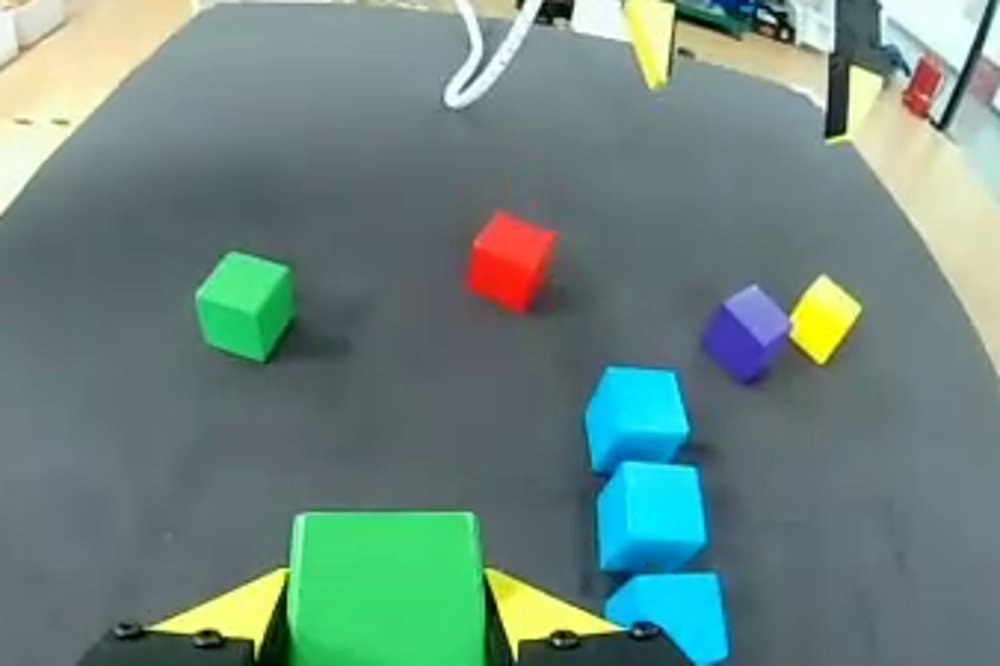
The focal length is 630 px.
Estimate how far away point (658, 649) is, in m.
0.069
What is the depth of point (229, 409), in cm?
24.3
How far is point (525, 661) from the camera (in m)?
0.069
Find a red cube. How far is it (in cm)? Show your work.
Pixel: (513, 256)
Endpoints: (494, 300), (525, 223)
Span in the image = sqrt((525 - 494)**2 + (300 - 223)**2) = 83 px
True span ~ 3.9 cm
Distance = focal length * true span / span in the image = 630 * 3.9 / 83 = 29.6 cm
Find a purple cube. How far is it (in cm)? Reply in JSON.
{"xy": [750, 330], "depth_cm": 25.8}
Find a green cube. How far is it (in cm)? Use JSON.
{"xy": [386, 581], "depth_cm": 8.8}
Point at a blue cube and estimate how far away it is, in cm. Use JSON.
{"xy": [649, 513], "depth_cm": 19.2}
